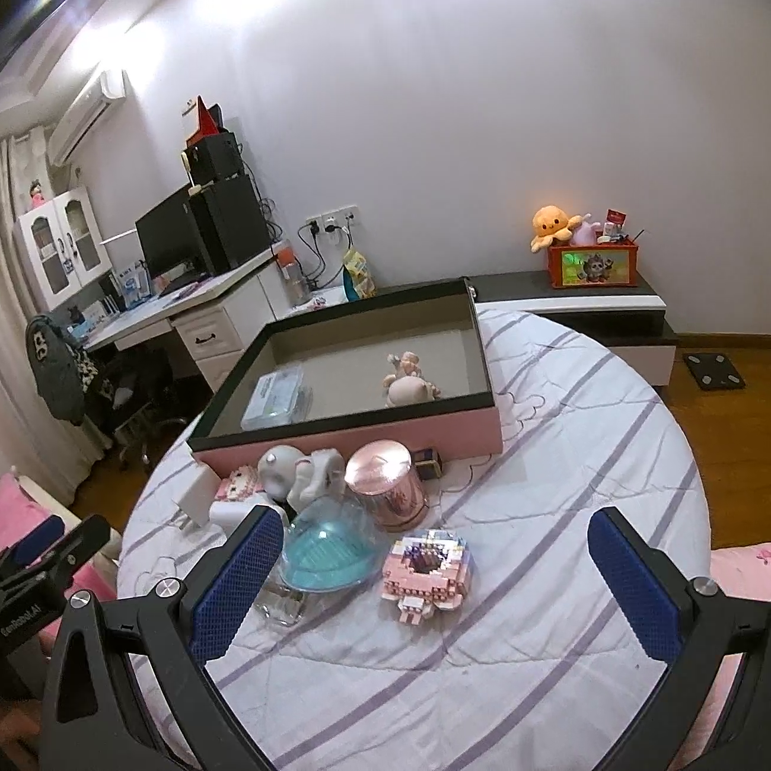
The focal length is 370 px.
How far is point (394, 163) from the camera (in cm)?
117.0
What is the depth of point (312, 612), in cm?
19.8
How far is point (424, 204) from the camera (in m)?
1.265
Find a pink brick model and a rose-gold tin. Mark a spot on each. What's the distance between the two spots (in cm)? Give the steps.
Pink brick model: pixel (428, 566), depth: about 19.9 cm
Rose-gold tin: pixel (382, 477), depth: about 22.2 cm
Offset in the image plane: about 5.7 cm
Depth offset = 22.2 - 19.9 = 2.3 cm
Straight-line distance = sqrt(offset in the image plane^2 + depth offset^2) = sqrt(5.7^2 + 2.3^2) = 6.1 cm
